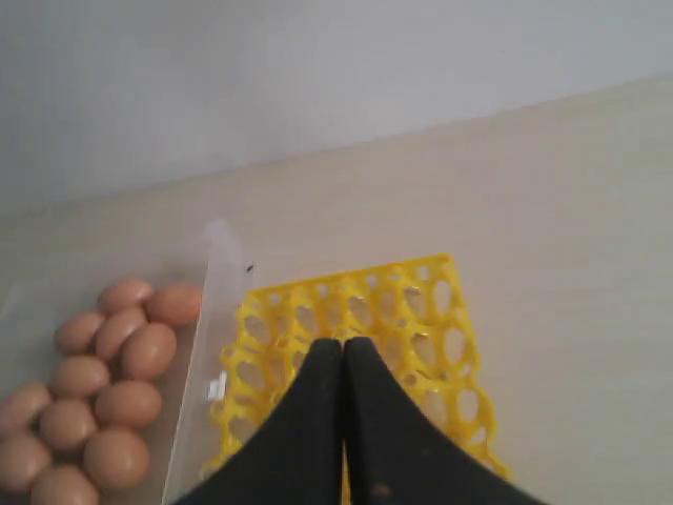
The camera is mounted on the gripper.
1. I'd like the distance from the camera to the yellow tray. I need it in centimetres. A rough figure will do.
42 cm
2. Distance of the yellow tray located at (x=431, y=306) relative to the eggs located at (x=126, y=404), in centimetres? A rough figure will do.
26 cm
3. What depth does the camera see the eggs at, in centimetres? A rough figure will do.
42 cm
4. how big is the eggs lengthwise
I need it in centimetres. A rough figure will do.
5 cm
